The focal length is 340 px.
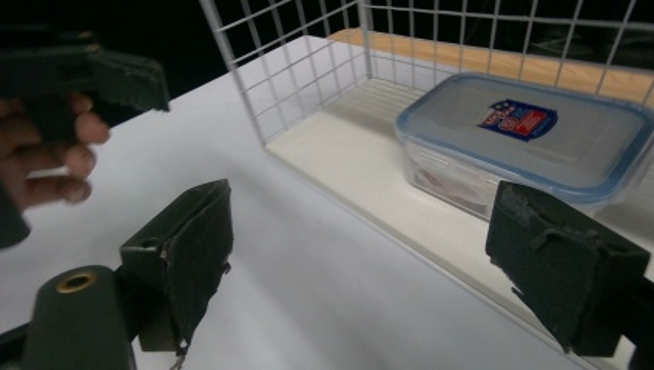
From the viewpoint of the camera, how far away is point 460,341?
0.577 ft

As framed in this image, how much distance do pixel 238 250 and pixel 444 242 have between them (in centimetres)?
14.7

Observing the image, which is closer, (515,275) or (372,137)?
(515,275)

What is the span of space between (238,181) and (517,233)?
265 millimetres

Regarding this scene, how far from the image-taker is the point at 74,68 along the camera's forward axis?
0.511 ft

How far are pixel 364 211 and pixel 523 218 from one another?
0.536ft

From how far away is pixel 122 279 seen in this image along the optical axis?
64 millimetres

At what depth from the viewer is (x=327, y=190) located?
0.876 feet

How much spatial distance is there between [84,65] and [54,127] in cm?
4.3

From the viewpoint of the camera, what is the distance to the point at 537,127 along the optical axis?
18.9 cm

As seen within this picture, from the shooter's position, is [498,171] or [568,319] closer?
[568,319]

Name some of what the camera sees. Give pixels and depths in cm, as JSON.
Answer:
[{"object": "label", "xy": [532, 134], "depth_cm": 18.5}]

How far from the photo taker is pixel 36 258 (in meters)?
0.287

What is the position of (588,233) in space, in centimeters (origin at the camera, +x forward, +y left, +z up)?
(6.6, -5.2, -1.0)

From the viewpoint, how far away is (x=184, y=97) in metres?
0.482

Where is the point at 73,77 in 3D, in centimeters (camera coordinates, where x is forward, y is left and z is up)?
(15.8, 12.0, 5.1)

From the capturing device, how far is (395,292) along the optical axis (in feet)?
0.668

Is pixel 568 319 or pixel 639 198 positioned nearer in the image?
pixel 568 319
